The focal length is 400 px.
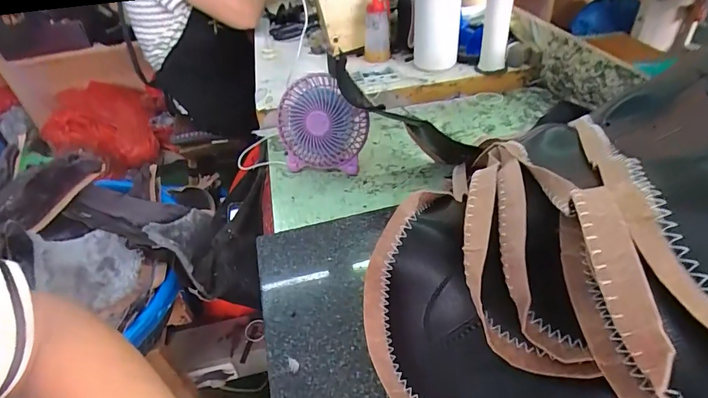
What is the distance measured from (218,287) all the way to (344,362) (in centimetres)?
38.1

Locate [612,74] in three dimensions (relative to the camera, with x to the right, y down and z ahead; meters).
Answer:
(0.398, -0.191, 0.620)

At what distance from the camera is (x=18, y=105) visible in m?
1.419

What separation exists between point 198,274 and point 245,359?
356 millimetres

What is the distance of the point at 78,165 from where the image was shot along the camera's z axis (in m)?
0.704

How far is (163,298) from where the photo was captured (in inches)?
23.92

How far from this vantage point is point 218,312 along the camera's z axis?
3.062 ft

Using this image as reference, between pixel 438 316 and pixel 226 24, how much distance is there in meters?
0.756

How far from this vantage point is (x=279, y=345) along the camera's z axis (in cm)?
34.8

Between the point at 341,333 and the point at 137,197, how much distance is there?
0.584 m

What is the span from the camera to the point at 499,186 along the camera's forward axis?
256mm

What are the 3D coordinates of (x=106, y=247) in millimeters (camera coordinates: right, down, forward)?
(-387, 76, 632)

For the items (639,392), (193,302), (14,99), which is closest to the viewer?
(639,392)

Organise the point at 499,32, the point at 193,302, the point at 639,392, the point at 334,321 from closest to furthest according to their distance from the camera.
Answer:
the point at 639,392 < the point at 334,321 < the point at 499,32 < the point at 193,302

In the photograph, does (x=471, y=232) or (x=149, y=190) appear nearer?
(x=471, y=232)

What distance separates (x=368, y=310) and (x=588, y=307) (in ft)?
0.443

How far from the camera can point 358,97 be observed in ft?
1.643

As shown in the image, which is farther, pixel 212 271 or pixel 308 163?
pixel 212 271

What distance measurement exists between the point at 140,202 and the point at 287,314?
0.496m

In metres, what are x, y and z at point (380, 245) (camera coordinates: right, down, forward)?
(0.018, 0.032, 0.273)

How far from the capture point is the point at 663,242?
0.162m

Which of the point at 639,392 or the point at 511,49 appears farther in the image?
the point at 511,49

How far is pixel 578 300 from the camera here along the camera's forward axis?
22.5 cm
